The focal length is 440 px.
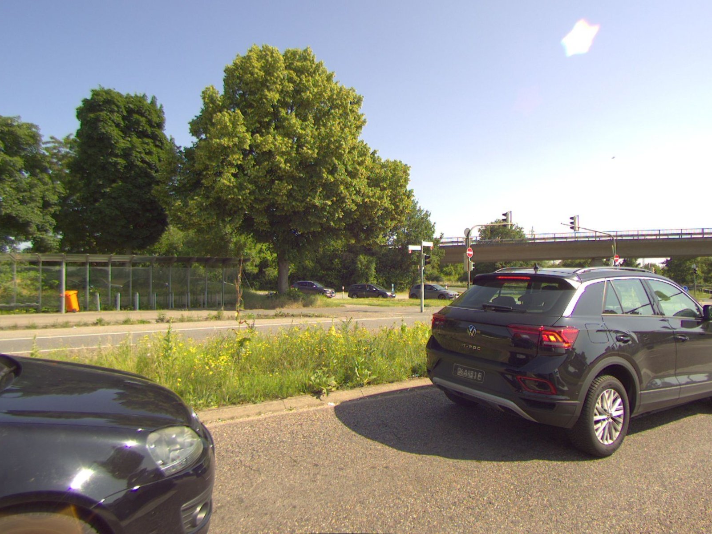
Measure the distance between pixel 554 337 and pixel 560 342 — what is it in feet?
0.20

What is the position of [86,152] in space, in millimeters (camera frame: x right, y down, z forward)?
(-16130, -6575, 25973)

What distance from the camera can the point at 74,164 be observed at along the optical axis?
2698 cm

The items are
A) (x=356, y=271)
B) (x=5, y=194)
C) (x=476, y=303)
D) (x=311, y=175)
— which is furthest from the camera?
(x=356, y=271)

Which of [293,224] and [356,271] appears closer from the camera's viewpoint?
[293,224]

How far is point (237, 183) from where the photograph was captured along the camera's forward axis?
2128cm

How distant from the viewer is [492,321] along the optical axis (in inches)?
152

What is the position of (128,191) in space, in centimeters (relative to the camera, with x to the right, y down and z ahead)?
(-1378, -441, 2630)

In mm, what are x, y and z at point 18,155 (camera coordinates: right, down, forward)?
(-18636, -5886, 23923)

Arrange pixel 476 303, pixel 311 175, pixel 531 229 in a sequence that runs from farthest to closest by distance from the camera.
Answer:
pixel 531 229
pixel 311 175
pixel 476 303

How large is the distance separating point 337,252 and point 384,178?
102 feet

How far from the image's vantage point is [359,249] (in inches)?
2182

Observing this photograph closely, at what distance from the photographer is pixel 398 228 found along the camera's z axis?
169 feet

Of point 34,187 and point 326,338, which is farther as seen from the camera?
point 34,187

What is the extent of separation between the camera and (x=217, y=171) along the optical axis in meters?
23.6

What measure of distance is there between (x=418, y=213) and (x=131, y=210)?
37.7 m

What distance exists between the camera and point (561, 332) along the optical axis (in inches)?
143

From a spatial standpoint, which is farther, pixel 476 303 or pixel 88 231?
pixel 88 231

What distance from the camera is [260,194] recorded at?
2173 cm

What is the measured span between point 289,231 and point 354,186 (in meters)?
4.98

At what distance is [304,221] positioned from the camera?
22.2 m

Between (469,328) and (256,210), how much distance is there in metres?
19.5

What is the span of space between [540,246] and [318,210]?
160 ft
